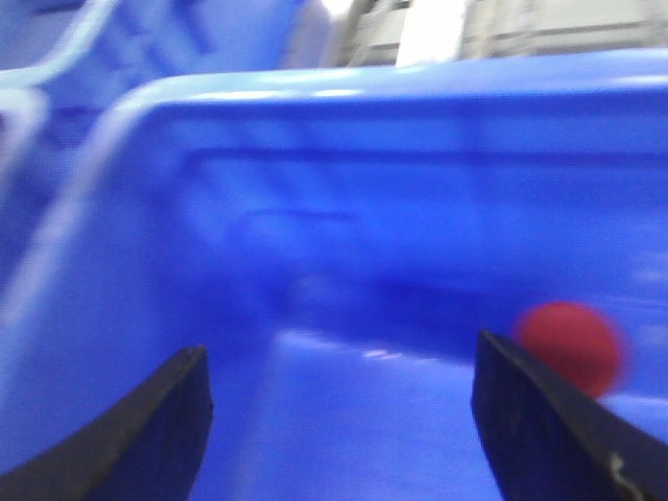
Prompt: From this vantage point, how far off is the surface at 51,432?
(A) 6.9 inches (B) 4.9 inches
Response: A

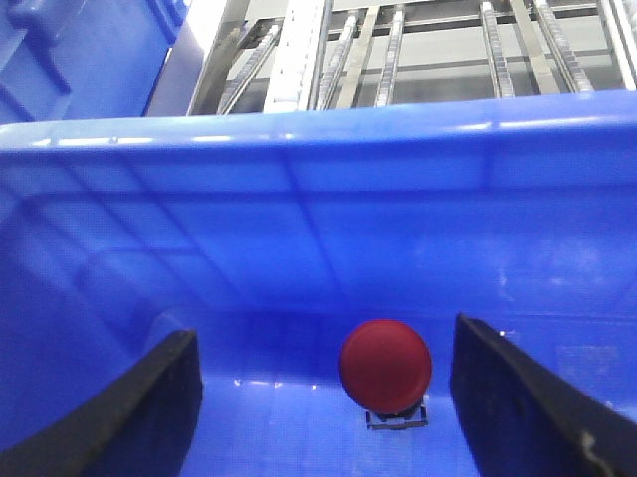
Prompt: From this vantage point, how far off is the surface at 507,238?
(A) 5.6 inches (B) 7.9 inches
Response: B

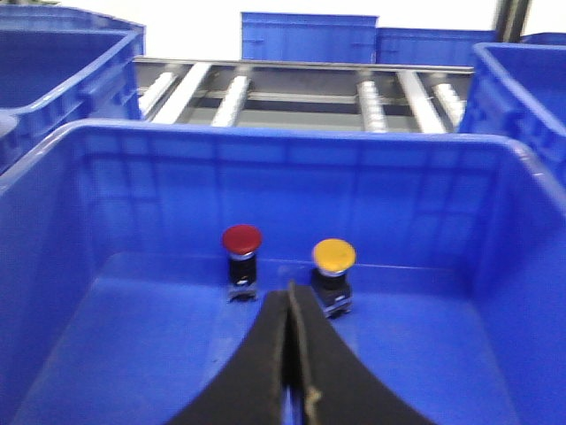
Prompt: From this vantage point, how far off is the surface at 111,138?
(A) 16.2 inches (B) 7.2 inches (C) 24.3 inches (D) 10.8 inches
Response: A

